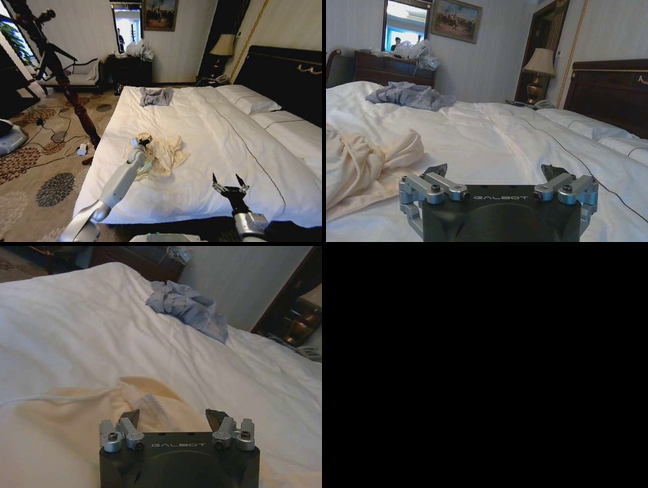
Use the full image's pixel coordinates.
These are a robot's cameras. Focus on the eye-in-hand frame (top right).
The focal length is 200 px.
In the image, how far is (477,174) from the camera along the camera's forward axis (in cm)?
56.2

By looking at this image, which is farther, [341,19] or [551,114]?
[341,19]

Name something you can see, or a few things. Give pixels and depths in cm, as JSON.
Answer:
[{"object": "clothes", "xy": [366, 155], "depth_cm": 45.5}]

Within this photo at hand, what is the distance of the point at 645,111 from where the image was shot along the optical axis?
136.6cm

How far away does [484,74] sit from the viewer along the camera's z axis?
12.373ft

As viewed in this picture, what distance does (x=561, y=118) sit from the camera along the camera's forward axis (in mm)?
1645

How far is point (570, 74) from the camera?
7.548ft

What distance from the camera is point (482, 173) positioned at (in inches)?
22.52

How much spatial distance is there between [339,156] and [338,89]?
1137mm

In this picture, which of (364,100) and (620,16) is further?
(620,16)

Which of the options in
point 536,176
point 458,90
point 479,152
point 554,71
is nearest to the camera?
point 536,176

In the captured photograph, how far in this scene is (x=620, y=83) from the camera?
1.58m

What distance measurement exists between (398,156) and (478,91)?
340.3 cm

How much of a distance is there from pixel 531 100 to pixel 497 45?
1.57 m

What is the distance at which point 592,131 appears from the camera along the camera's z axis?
1.32m

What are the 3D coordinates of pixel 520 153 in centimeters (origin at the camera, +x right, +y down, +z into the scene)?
(12.7, 10.8, 70.5)

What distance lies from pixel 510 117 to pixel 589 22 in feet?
5.66

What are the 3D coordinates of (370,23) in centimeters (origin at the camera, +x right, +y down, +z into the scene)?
(-185.3, -162.3, 320.3)
